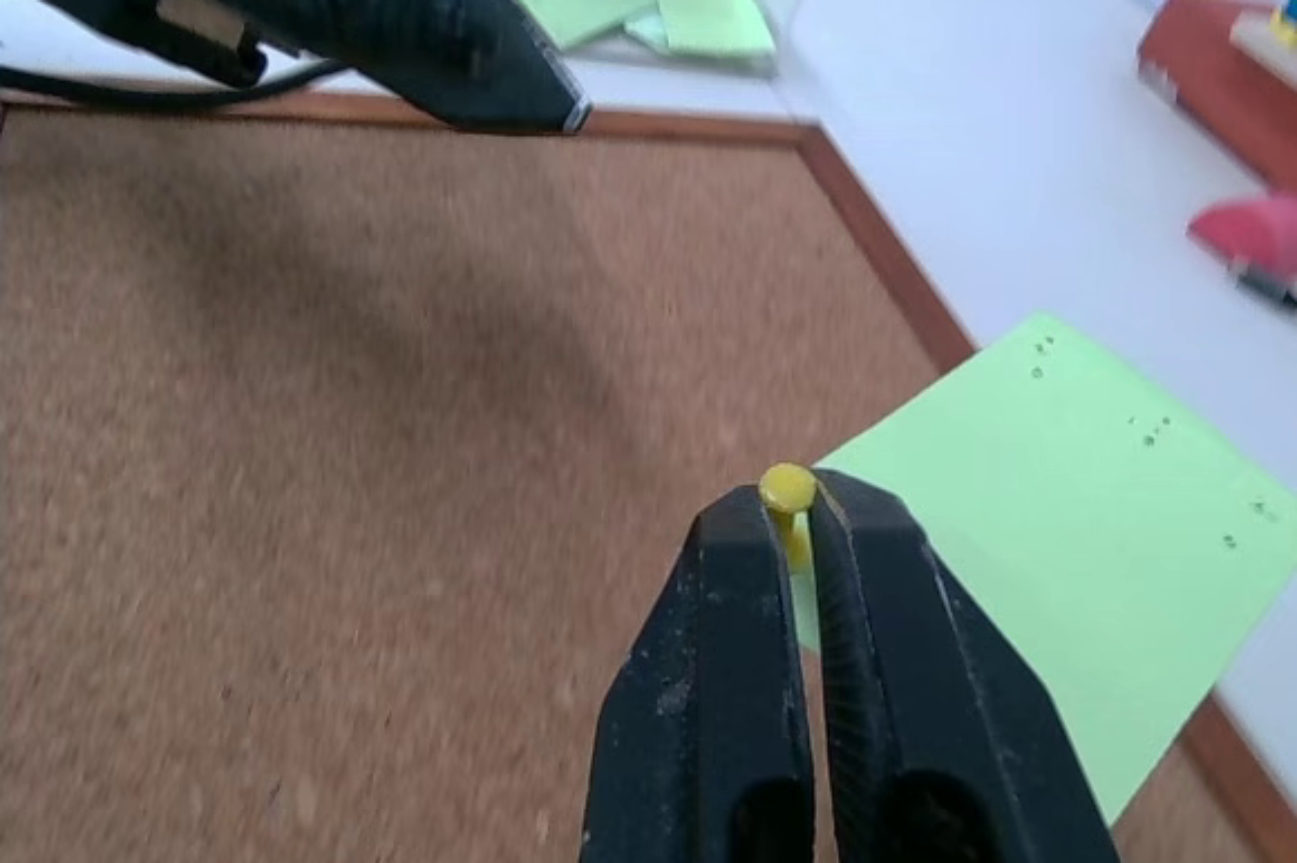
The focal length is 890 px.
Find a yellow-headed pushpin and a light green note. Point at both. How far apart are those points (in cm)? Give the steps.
Yellow-headed pushpin: at (788, 488), depth ≈ 10.1 cm
Light green note: at (1125, 548), depth ≈ 11.9 cm
Gap in the image plane ≈ 4.9 cm
Depth gap = 11.9 - 10.1 = 1.8 cm
Total distance = √(gap in the image plane² + depth gap²) = √(4.9² + 1.8²) = 5.2 cm
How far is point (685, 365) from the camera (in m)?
0.247
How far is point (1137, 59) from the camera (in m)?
0.533
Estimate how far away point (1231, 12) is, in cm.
48.3
